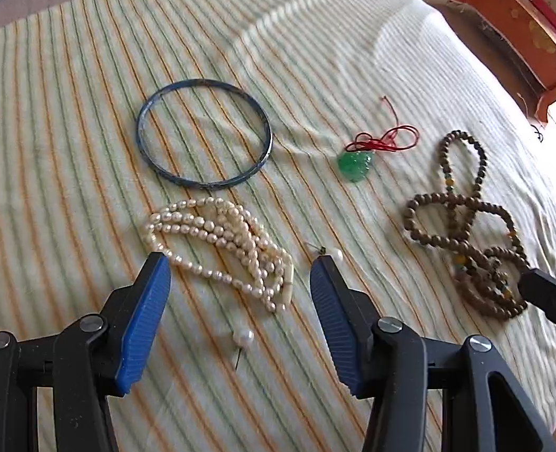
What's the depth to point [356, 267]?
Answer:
15.6 centimetres
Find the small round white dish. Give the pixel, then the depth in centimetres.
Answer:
No small round white dish in view
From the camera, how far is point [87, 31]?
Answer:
16.0 centimetres
